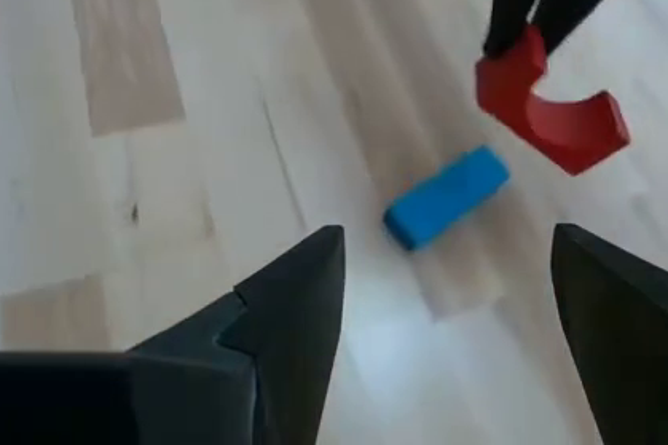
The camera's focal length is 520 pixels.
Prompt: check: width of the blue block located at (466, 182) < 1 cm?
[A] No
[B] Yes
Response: A

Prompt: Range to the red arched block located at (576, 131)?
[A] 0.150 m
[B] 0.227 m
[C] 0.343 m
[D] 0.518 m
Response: B

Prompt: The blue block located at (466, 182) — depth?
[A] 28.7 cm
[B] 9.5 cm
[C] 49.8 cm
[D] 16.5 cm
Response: A

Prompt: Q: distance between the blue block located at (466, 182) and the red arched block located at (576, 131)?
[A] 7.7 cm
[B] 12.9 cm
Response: A

